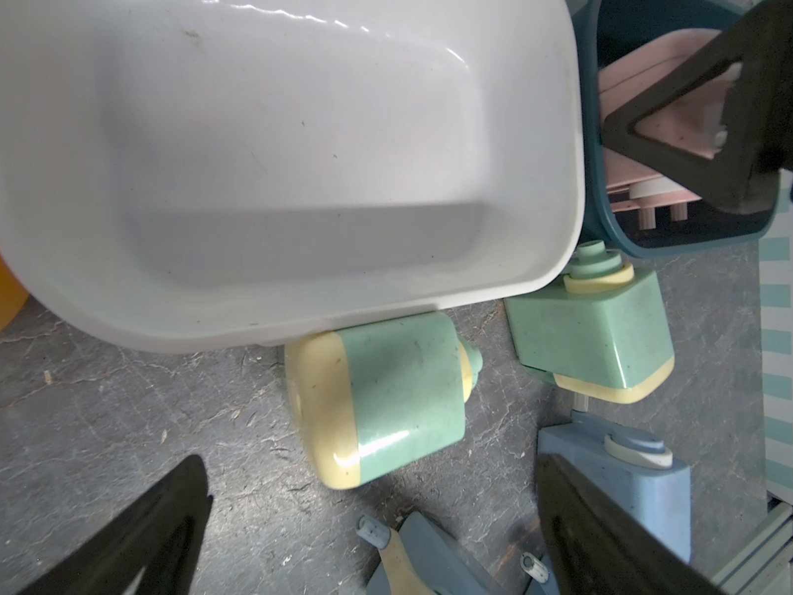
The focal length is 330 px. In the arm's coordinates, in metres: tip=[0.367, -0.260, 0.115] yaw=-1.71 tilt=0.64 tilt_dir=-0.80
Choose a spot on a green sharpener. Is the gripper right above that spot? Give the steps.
Green sharpener: pixel (381, 397)
Where the gripper would land: (341, 446)
Gap right in the picture: about 0.015 m
Gap up in the picture: about 0.015 m
Picture right, in the arm's axes = (cos(yaw), sin(yaw)) = (cos(-1.71), sin(-1.71)) = (-0.139, -0.990)
Picture up, in the arm's axes = (-sin(yaw), cos(yaw)) = (0.990, -0.139)
Move = gap right * picture right + gap up * picture up = 0.015 * (-0.139, -0.990) + 0.015 * (0.990, -0.139) = (0.013, -0.017) m
New position = tip + move = (0.367, -0.260) + (0.013, -0.017) = (0.380, -0.277) m
Distance to move = sqrt(0.013^2 + (-0.017)^2) = 0.021 m
Lined up (within 0.02 m)? 0.021 >= 0.02, so no
